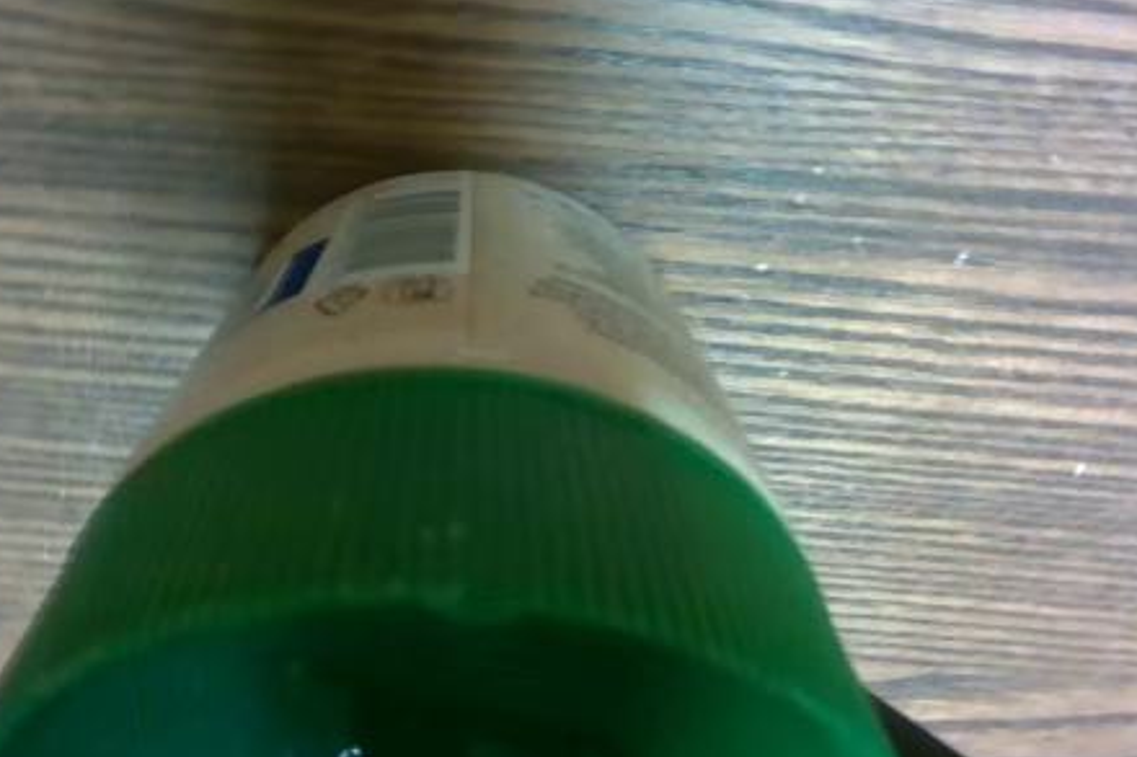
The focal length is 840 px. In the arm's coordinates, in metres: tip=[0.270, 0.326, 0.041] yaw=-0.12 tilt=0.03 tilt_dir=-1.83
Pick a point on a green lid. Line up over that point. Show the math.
Green lid: at (432, 561)
Where the gripper would land: (452, 449)
Error right in the picture ≈ -0.001 m
Error up in the picture ≈ 0.040 m, after correcting for the viewing angle (in raw pixels, the point is below the landing spot)
Picture right, in the arm's axes = (cos(yaw), sin(yaw)) = (cos(-0.12), sin(-0.12)) = (0.993, -0.120)
Picture up, in the arm's axes = (-sin(yaw), cos(yaw)) = (0.120, 0.993)
Move = error right · picture right + error up · picture up = -0.001 · (0.993, -0.120) + 0.040 · (0.120, 0.993) = (0.004, 0.040) m
Goal = tip + move = (0.270, 0.326) + (0.004, 0.040) = (0.274, 0.366) m
Length of the move = √(0.004² + 0.040²) = 0.040 m
Lined up to begin with (within 0.02 m)? 0.040 ≥ 0.02, so no
